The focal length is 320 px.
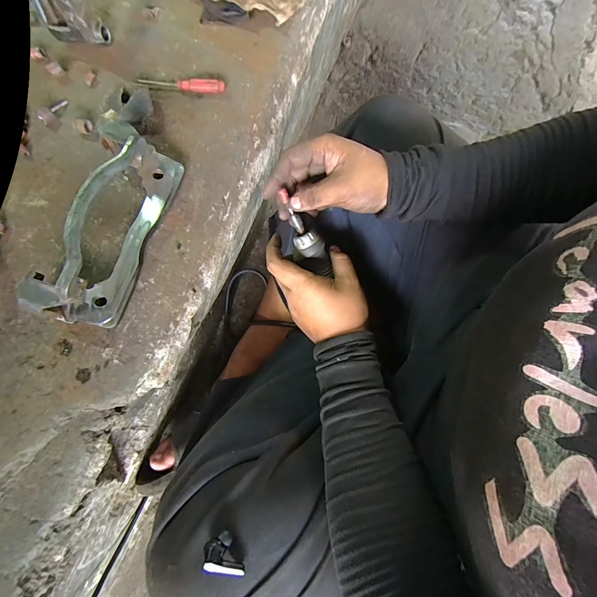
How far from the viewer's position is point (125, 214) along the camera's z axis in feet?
1.105

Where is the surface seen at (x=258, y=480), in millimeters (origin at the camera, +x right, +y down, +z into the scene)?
(-35, 157, 275)

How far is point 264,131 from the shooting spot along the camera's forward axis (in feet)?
1.258

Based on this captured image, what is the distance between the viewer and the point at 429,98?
64.5 centimetres

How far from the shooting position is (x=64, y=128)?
1.185ft

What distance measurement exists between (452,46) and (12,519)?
3.315 ft

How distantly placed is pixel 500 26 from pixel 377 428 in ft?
2.901

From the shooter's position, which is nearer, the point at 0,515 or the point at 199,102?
the point at 0,515

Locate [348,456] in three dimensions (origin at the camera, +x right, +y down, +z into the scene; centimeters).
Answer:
(3.9, 12.5, 25.2)

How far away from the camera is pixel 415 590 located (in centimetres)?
18.8

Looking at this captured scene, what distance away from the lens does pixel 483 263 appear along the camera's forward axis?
0.327 metres

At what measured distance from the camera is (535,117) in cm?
62.4

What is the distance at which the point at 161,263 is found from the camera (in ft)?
1.072

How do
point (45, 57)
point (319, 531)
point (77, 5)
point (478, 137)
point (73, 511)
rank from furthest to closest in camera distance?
point (478, 137)
point (45, 57)
point (77, 5)
point (73, 511)
point (319, 531)

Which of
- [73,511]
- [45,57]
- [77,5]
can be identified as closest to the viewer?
[73,511]

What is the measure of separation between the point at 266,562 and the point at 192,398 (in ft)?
0.984

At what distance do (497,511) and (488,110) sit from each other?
2.424 ft

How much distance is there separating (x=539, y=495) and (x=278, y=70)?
45.2cm

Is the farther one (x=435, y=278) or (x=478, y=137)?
(x=478, y=137)

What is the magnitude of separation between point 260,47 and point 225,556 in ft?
1.706

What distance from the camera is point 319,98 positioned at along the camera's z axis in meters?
0.646

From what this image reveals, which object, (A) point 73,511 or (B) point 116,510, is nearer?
(A) point 73,511

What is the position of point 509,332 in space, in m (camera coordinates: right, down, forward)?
(0.130, 0.021, 0.195)
